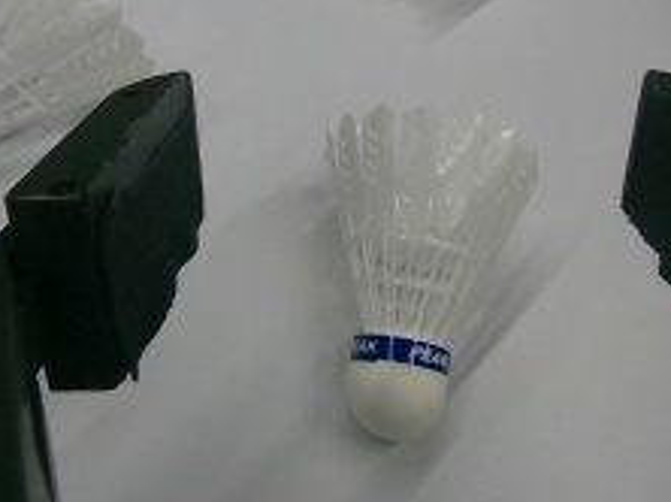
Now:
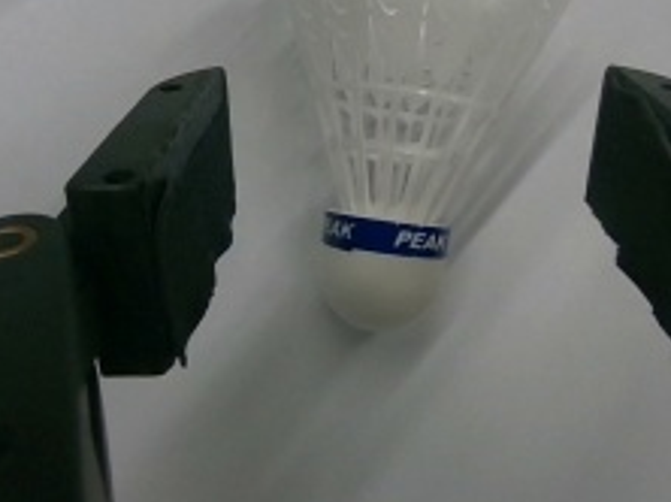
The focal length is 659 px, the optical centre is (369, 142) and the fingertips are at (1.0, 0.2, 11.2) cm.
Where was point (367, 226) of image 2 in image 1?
[388, 342]
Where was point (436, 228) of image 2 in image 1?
[441, 348]
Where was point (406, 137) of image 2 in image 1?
[418, 275]
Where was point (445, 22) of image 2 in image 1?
[447, 193]
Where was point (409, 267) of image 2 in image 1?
[421, 375]
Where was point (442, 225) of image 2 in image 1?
[446, 347]
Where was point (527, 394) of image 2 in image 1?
out of view
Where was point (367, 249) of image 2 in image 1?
[387, 359]
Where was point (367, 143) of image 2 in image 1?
[389, 277]
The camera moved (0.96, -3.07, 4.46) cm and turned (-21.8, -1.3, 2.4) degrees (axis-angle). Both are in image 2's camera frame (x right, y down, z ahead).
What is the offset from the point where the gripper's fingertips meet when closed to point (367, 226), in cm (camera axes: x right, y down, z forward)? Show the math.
Match in image 1: (388, 342)
Lens distortion: small
With the camera's turn undone = (388, 342) rotated by (21.8, 1.3, -2.4) degrees = (405, 84)
Parallax in y = 84 - 226 = -142 px
Pixels from centre = 84 - 142 = -58 px
Depth = (focal length * move down - pixels from centre * move ahead) / parallax = (659 * (-3.07) - (-58) * 4.46) / (-142) = (-2023.13 - (-258.68)) / (-142) = -1764.45 / (-142) = 12.4 cm
Right of the camera = (x - centre x) * depth / focal length = (367 - 369) * 12.4 / 659 = 0.0 cm
Down from the camera = (y - centre y) * depth / focal length = (226 - 142) * 12.4 / 659 = 1.6 cm
From the fingertips = (right, down, depth) - fingertips = (0.0, 1.6, 12.4) - (1.0, 0.2, 11.2) = (-1.0, 1.4, 1.2) cm
Between the fingers? maybe
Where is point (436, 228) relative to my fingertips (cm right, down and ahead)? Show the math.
Match in image 1: (441, 348)
Lens distortion: small
With the camera's turn undone = (441, 348) rotated by (21.8, 1.3, -2.4) degrees = (456, 88)
Parallax in y = 88 - 228 = -140 px
Pixels from centre = 88 - 142 = -54 px
Depth = (focal length * move down - pixels from centre * move ahead) / parallax = (659 * (-3.07) - (-54) * 4.46) / (-140) = (-2023.13 - (-240.84)) / (-140) = -1782.29 / (-140) = 12.7 cm
Right of the camera = (x - centre x) * depth / focal length = (436 - 369) * 12.7 / 659 = 1.3 cm
Down from the camera = (y - centre y) * depth / focal length = (228 - 142) * 12.7 / 659 = 1.7 cm
From the fingertips = (right, down, depth) - fingertips = (1.3, 1.7, 12.7) - (1.0, 0.2, 11.2) = (0.3, 1.5, 1.5) cm
Between the fingers? no
